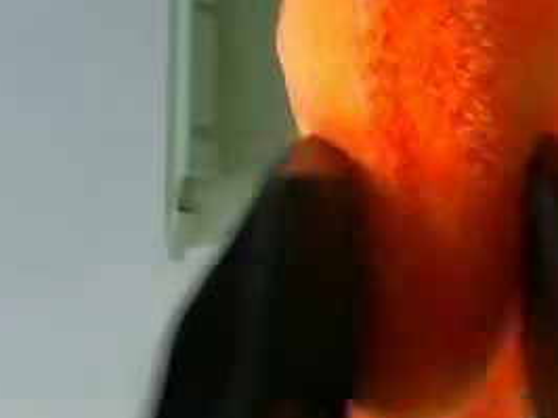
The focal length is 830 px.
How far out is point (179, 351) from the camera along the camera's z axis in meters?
0.07

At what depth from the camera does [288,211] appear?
0.255ft

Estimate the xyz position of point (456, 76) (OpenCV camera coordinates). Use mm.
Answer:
(18, -13, 80)

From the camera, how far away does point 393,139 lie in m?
0.08

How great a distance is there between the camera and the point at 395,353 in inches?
3.42

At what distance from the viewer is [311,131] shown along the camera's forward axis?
0.302 ft

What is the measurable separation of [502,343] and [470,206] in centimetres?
1.8

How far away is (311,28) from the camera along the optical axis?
91 millimetres

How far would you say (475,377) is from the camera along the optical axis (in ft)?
0.29

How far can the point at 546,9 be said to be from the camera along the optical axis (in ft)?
0.28

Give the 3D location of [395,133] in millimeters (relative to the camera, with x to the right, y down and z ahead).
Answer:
(12, -8, 82)

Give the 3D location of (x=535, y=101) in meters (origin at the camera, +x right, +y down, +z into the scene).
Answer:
(0.027, -0.011, 0.085)

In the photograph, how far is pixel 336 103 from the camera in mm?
86
